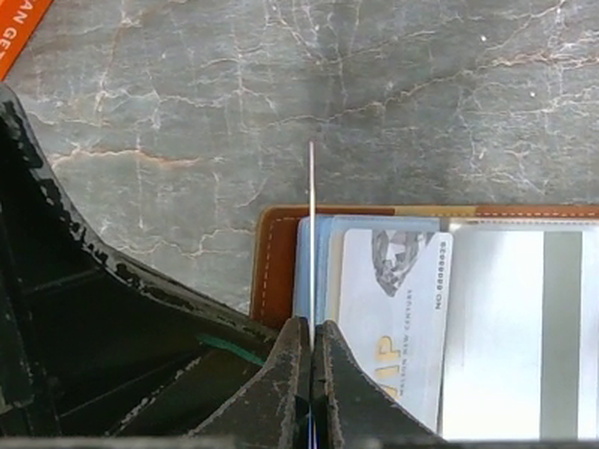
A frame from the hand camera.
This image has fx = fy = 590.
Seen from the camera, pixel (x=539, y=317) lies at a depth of 20 centimeters.
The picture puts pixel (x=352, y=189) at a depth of 24 centimeters.
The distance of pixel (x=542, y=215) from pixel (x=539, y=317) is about 4 centimeters.
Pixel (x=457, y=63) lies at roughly 23 centimeters from the camera.
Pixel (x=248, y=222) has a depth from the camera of 26 centimeters.
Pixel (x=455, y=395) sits 21 centimeters from the camera.
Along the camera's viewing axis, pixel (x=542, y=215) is 21 centimeters out.
